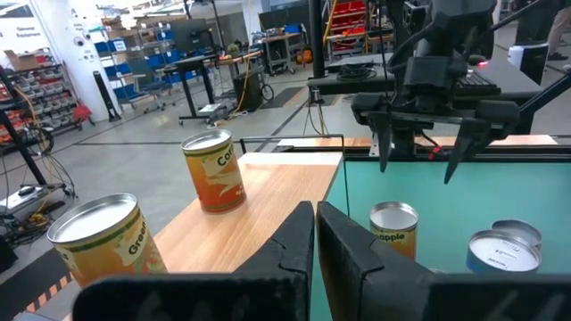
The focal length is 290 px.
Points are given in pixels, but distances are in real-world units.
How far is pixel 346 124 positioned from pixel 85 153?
11.555 ft

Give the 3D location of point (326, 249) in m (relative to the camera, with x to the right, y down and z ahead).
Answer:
(0.011, 0.025, 0.084)

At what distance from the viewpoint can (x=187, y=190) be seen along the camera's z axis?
256.3 centimetres

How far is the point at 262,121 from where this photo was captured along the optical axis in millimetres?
4039

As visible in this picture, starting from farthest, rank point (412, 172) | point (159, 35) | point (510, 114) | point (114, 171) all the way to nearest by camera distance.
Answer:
1. point (159, 35)
2. point (114, 171)
3. point (412, 172)
4. point (510, 114)

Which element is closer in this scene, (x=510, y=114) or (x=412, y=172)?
(x=510, y=114)

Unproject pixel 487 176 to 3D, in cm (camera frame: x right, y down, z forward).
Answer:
(43.1, 3.0, 62.0)

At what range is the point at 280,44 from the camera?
222.19 inches

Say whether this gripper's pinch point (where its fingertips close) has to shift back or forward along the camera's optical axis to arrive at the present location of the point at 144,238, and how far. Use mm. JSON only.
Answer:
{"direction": "forward", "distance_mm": 144}

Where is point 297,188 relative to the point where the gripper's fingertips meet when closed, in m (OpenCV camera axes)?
(0.004, 0.018, 0.313)

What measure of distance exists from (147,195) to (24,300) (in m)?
1.091

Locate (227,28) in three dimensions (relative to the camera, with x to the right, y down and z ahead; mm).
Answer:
(-1107, -2453, 5216)

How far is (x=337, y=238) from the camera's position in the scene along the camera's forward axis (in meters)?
0.075

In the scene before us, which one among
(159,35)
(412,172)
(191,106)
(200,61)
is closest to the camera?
(412,172)

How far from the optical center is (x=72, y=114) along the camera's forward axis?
4858 millimetres

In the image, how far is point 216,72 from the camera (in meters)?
5.212

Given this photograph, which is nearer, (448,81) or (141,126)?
(448,81)

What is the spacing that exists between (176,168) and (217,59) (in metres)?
2.174

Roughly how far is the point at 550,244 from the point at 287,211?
41.0 cm

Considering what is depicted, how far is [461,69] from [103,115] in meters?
6.000

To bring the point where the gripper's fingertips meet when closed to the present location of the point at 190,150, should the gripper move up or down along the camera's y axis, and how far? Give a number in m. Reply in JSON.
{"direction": "up", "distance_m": 0.035}

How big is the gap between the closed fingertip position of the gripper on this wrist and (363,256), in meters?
0.046

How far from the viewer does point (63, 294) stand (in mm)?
1650

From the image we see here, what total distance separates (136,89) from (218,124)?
2.076 meters

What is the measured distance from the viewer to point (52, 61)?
15.235ft

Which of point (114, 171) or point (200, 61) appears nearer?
point (114, 171)

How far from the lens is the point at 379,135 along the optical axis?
37.9cm
